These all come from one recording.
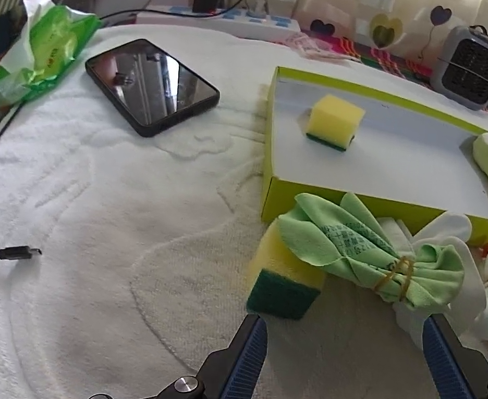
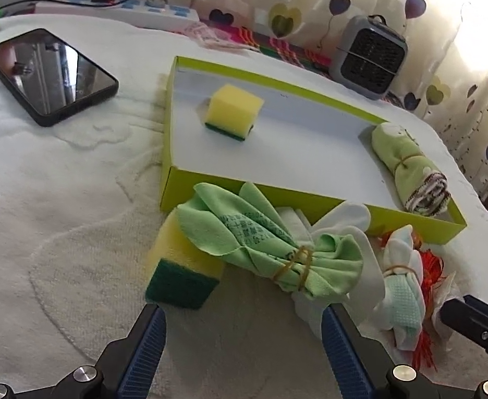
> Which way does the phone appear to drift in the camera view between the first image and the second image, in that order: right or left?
left
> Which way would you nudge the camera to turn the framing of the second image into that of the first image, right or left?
left
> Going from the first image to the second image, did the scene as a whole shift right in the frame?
no
